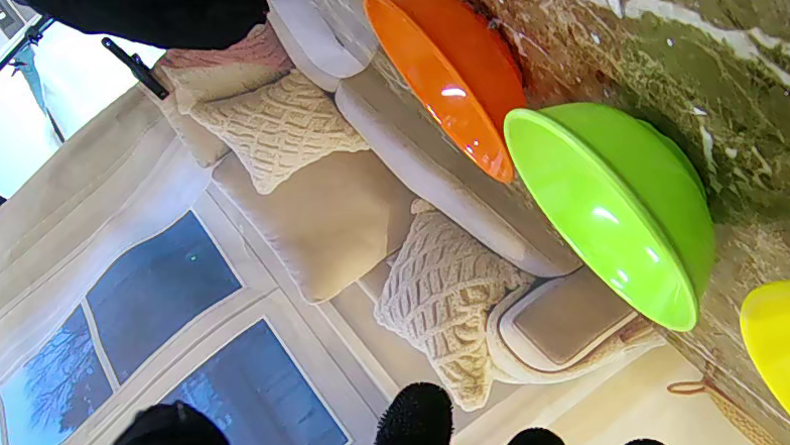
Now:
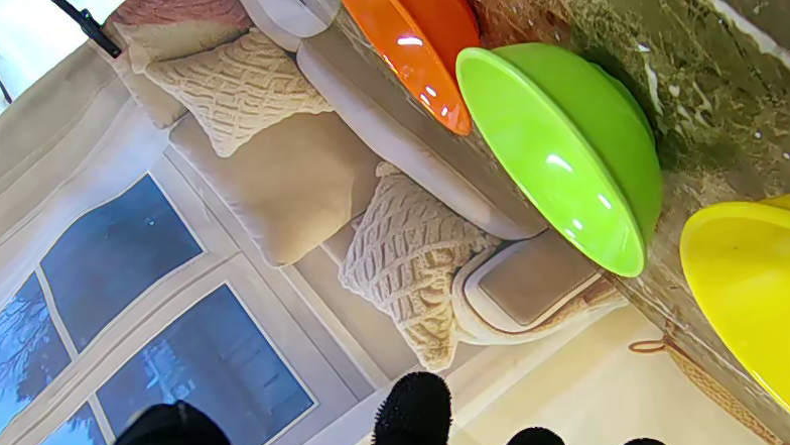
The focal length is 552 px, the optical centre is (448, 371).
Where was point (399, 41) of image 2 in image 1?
[443, 92]
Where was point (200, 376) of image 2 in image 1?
[237, 411]
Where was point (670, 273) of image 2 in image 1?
[715, 321]
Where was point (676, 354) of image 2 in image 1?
[717, 396]
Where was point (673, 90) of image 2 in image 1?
[730, 152]
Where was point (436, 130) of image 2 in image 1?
[473, 171]
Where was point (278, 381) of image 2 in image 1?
[313, 418]
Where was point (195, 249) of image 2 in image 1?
[235, 284]
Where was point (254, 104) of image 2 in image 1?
[294, 143]
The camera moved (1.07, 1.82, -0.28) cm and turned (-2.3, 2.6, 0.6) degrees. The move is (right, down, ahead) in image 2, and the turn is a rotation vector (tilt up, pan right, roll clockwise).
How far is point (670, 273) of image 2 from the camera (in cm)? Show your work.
Same point in image 1: (715, 321)
Lens distortion: small
Without the rotation = (715, 321) rotated by (2.3, -2.6, -0.6) degrees = (685, 297)
Parallax in y = 297 − 273 = 24 px
Pixels from centre = 297 − 371 = -74 px
Depth = (focal length × move down − pixels from centre × move ahead) / parallax = (552 × 1.82 − (-74) × (-0.28)) / 24 = (1004.64 − 20.72) / 24 = 983.92 / 24 = 41.0 cm
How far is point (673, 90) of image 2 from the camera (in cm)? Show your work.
Same point in image 1: (730, 152)
Lens distortion: small
Without the rotation = (730, 152) rotated by (2.3, -2.6, -0.6) degrees = (701, 128)
Parallax in y = 128 − 90 = 38 px
Pixels from centre = 128 − 371 = -243 px
Depth = (focal length × move down − pixels from centre × move ahead) / parallax = (552 × 1.82 − (-243) × (-0.28)) / 38 = (1004.64 − 68.04) / 38 = 936.6 / 38 = 24.6 cm
